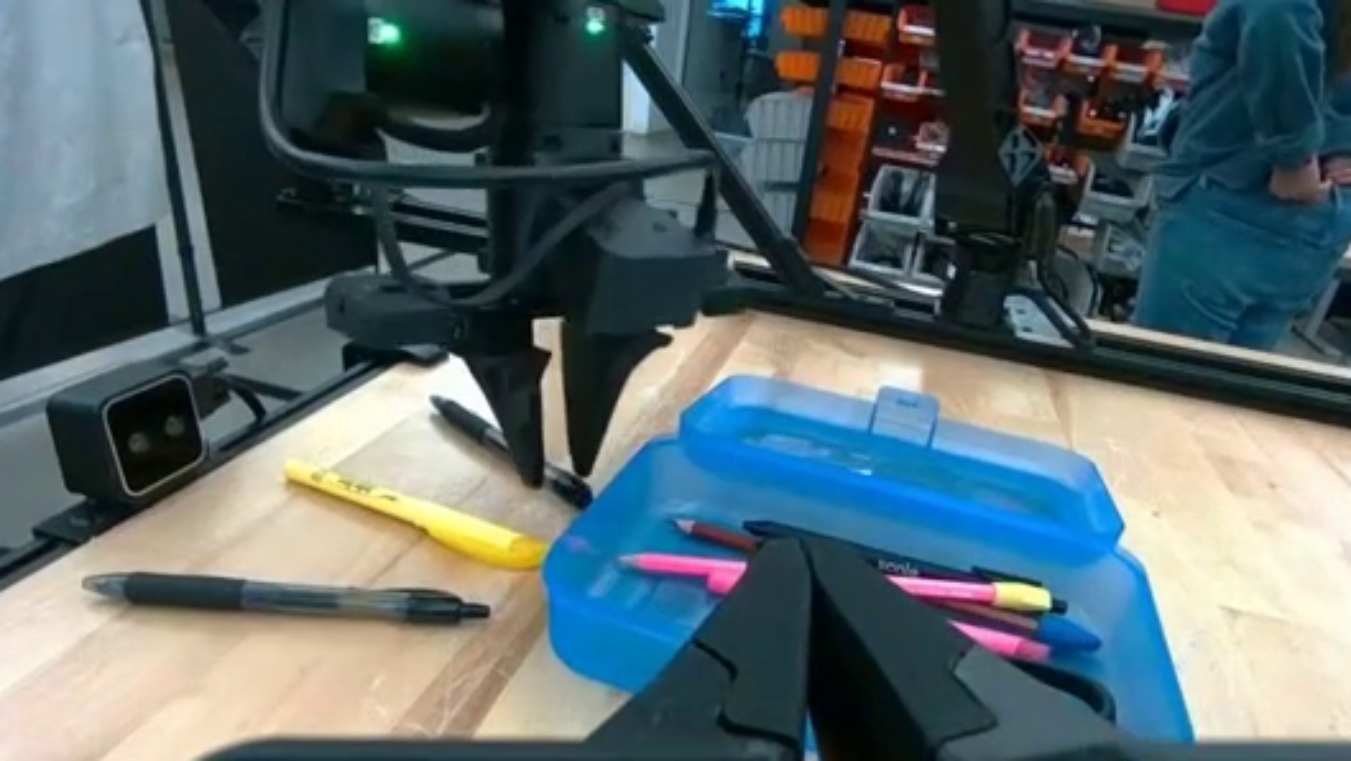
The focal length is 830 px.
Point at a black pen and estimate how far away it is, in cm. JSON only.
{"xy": [185, 591], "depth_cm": 30.2}
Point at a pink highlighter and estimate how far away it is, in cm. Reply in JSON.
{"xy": [961, 593], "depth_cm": 33.4}
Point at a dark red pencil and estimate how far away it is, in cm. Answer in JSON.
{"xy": [701, 529], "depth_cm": 38.0}
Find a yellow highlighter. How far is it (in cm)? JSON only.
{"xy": [506, 550], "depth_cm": 34.7}
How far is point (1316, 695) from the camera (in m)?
0.339
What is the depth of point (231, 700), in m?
0.269
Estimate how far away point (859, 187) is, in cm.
247.8
